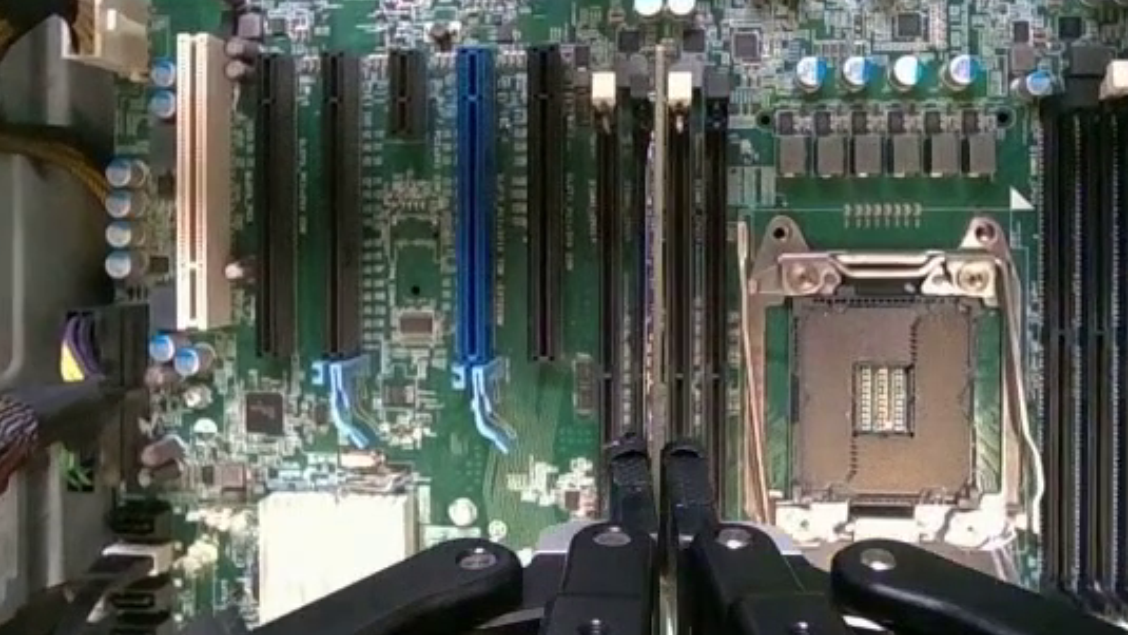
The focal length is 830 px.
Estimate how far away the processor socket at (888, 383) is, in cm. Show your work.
Real size: about 7.6 cm
Endpoints: (751, 383), (1023, 383)
Apparent size = 1023 - 751 = 272 px
Distance from the camera = focal length * real size / apparent size = 830 * 7.6 / 272 = 23.2 cm
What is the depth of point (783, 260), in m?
0.235
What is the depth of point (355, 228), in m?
0.247
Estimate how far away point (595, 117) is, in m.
0.233
